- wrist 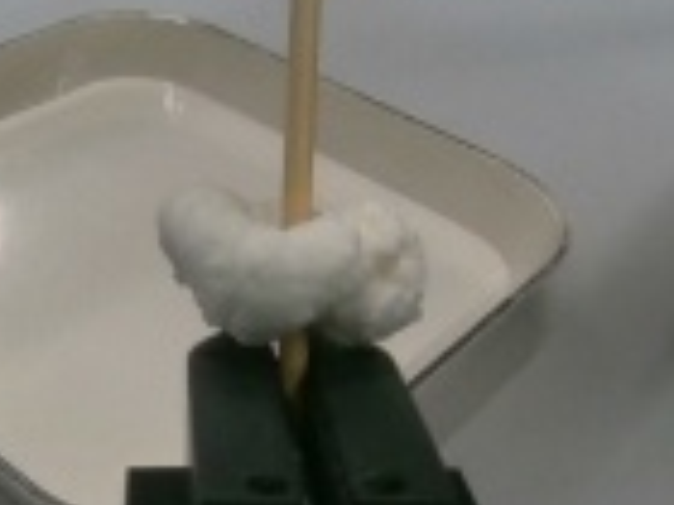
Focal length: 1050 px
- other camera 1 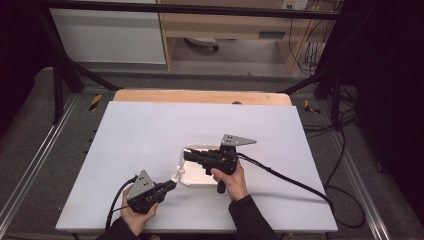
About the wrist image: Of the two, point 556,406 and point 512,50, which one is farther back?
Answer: point 512,50
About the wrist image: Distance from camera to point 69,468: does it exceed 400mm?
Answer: no
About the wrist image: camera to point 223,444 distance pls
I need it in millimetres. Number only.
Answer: 86
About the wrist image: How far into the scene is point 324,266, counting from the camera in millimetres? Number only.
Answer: 99
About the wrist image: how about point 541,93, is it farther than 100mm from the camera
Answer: yes
